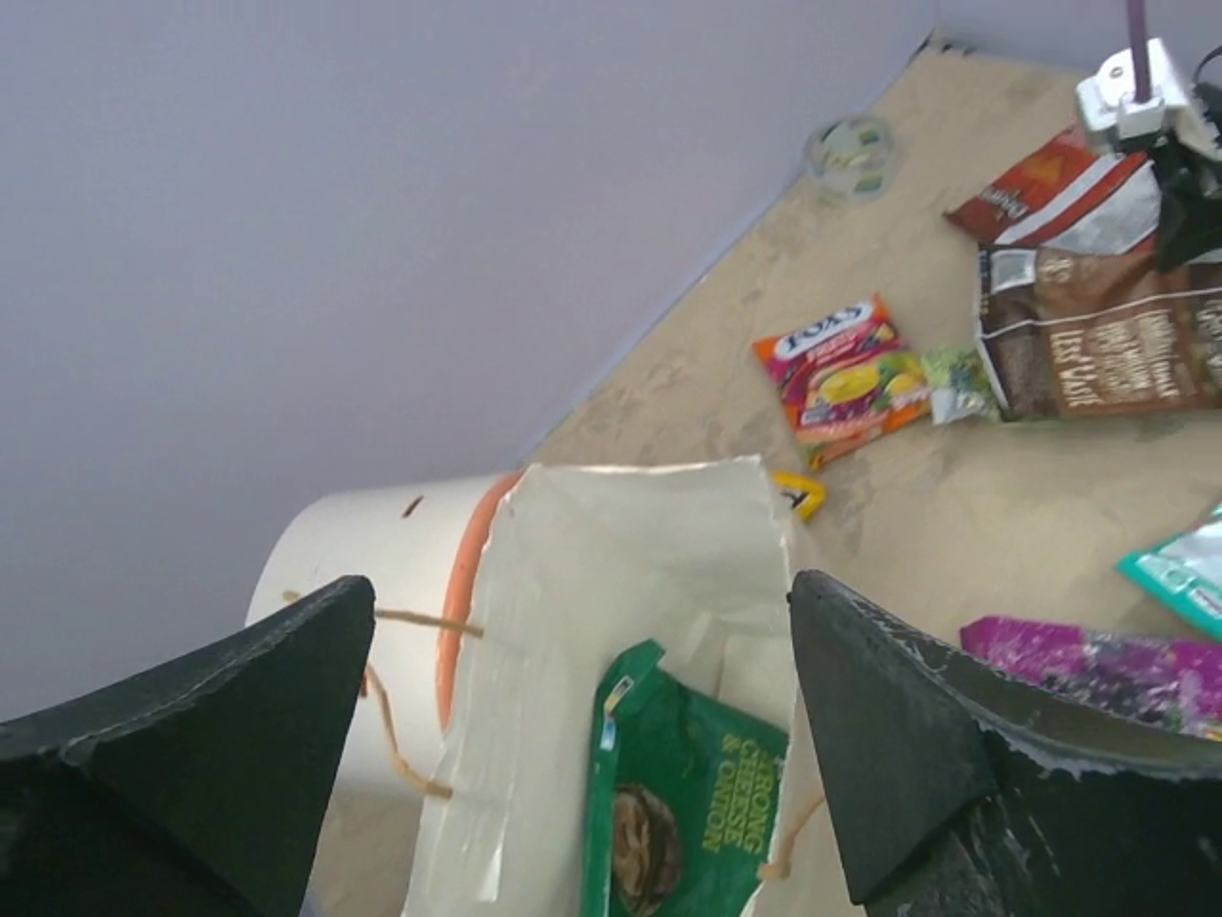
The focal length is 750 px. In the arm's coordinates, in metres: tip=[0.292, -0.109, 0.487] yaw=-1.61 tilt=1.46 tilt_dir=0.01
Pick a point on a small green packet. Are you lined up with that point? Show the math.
Small green packet: at (684, 768)
Where the gripper would land if it went straight down: (861, 867)
Offset right in the image ≈ -0.091 m
Offset up in the image ≈ 0.051 m
Image right, in the arm's axes = (cos(yaw), sin(yaw)) = (cos(-1.61), sin(-1.61)) = (-0.039, -0.999)
Image up, in the arm's axes = (-sin(yaw), cos(yaw)) = (0.999, -0.039)
Move = offset right * image right + offset up * image up = -0.091 * (-0.039, -0.999) + 0.051 * (0.999, -0.039) = (0.054, 0.089) m
New position = tip + move = (0.292, -0.109) + (0.054, 0.089) = (0.346, -0.020) m
Distance to move = sqrt(0.054^2 + 0.089^2) = 0.104 m
Lined up (within 0.02 m)? 0.104 >= 0.02, so no
